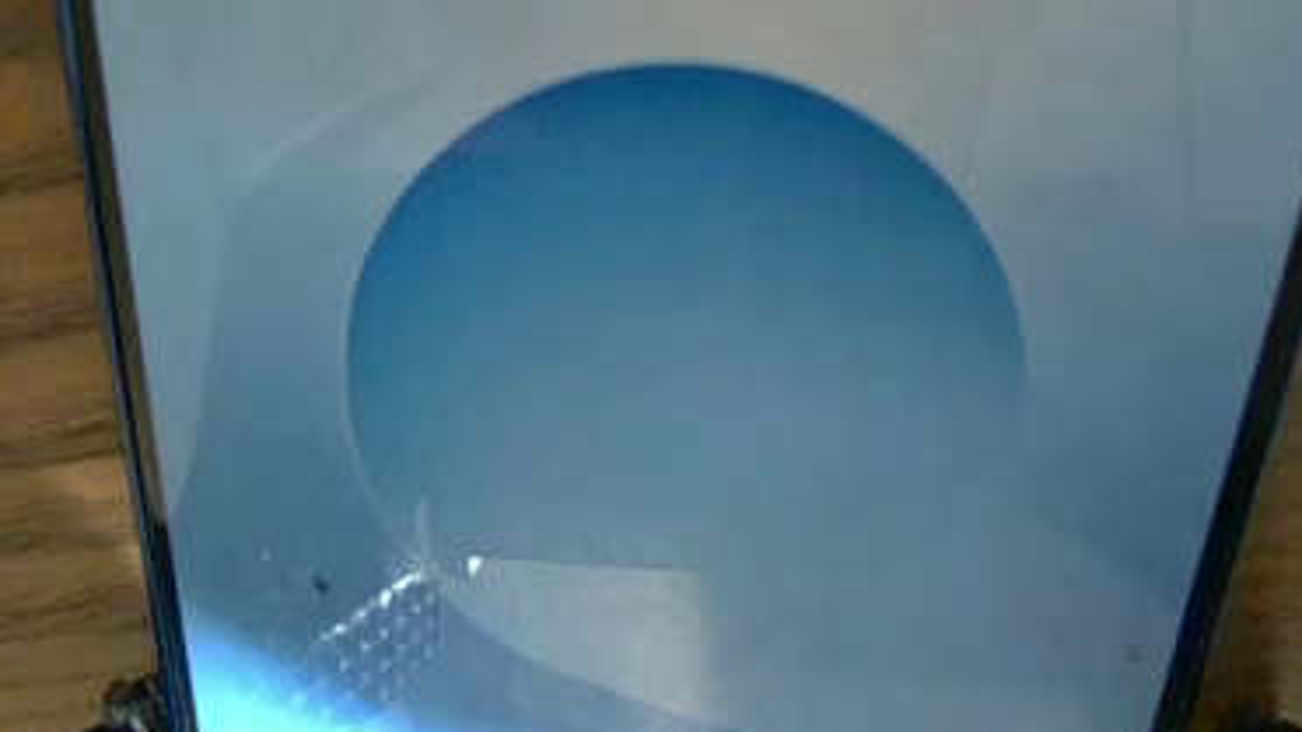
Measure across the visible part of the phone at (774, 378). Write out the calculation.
Physical span ~ 8.4 cm
Edges: (120, 378), (1286, 378)
Span in pixels = 1286 - 120 = 1166 px
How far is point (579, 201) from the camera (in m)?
0.075
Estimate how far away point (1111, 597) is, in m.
0.087
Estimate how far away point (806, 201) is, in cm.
7.5
